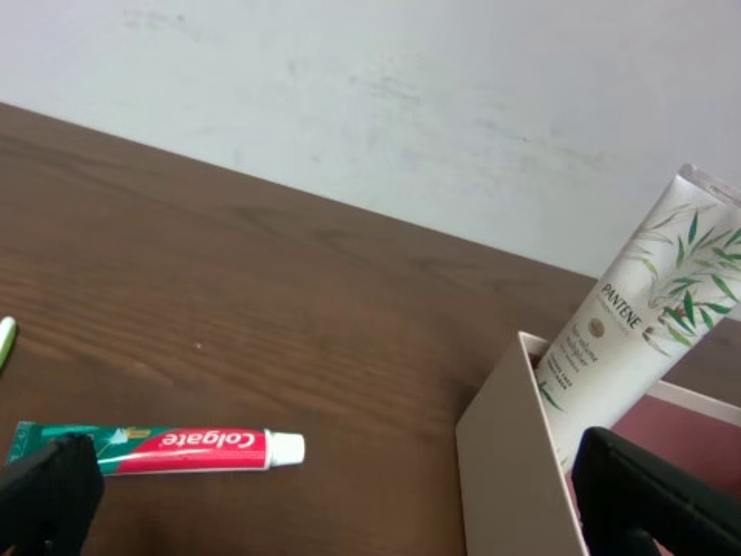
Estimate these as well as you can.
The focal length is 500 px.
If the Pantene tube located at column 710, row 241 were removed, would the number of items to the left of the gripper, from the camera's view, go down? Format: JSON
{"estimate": "no"}
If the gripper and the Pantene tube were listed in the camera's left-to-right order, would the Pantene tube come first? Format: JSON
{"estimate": "no"}
